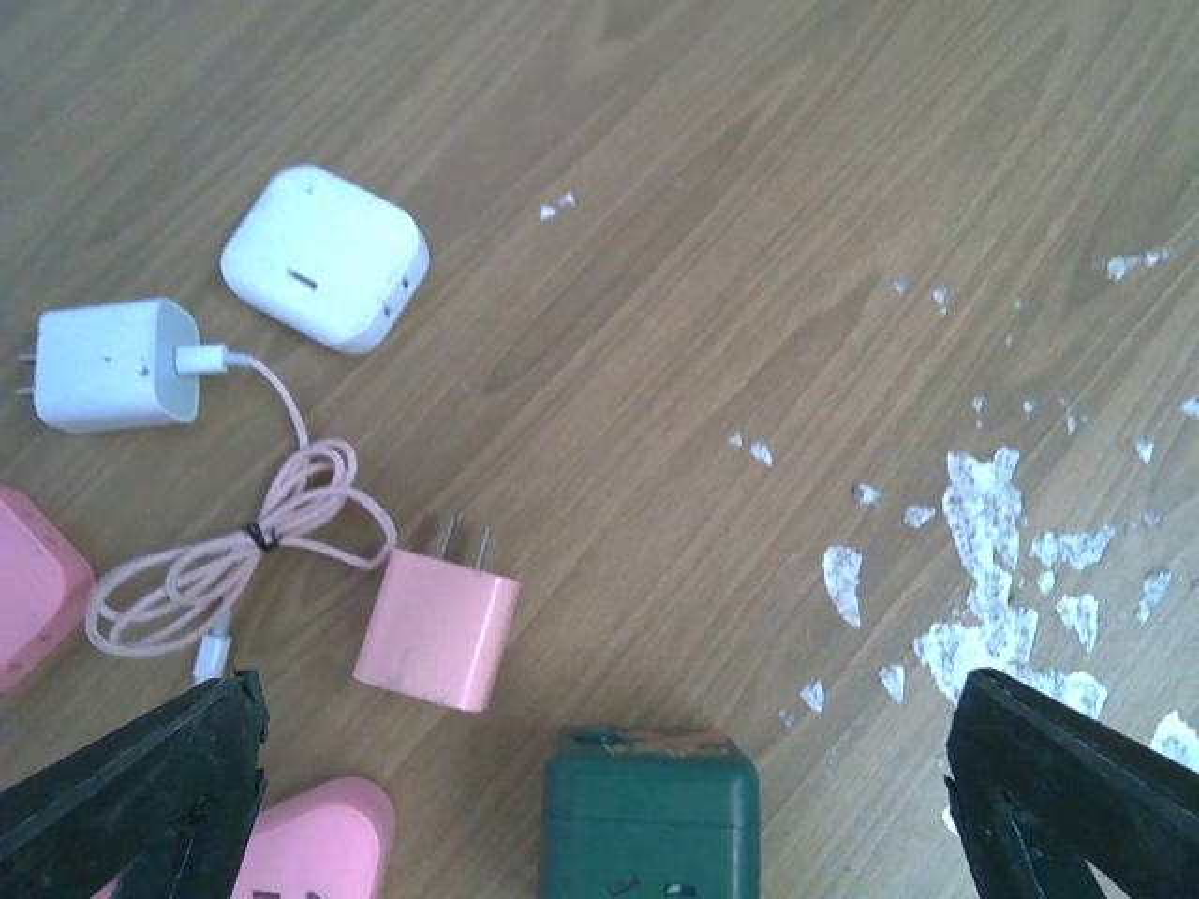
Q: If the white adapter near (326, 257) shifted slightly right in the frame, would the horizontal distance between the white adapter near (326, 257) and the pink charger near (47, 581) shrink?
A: No
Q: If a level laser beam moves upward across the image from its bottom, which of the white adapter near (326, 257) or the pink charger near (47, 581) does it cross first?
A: The pink charger
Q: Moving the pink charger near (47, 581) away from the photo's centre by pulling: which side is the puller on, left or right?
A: Left
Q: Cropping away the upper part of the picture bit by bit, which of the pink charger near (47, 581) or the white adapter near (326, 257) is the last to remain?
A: The pink charger
